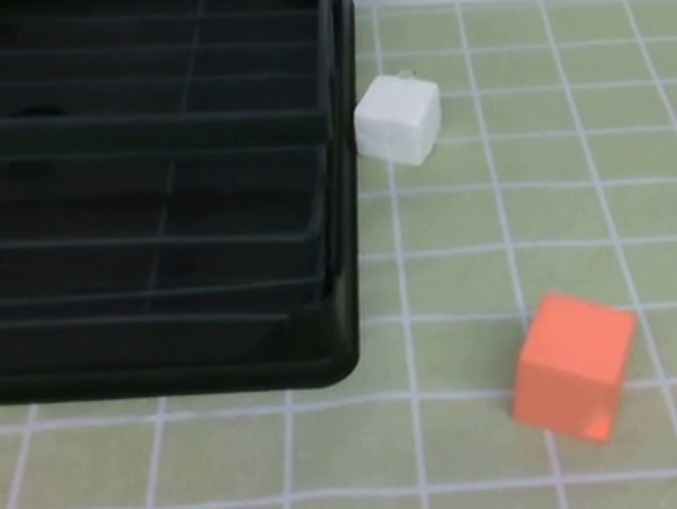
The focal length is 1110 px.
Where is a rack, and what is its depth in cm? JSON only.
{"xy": [105, 185], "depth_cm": 47.7}
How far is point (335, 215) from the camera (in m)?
0.429
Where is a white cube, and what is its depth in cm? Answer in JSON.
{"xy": [397, 118], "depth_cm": 50.7}
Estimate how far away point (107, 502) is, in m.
0.377
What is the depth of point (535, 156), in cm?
51.3
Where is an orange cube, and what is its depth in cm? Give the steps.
Pixel: (577, 363)
Opposite edges: (555, 433), (588, 301)
Size in the image = sqrt((588 - 555)**2 + (433 - 301)**2) = 136 px
Real size ~ 4.9 cm
Distance from the camera = focal length * real size / size in the image = 1110 * 4.9 / 136 = 40.0 cm
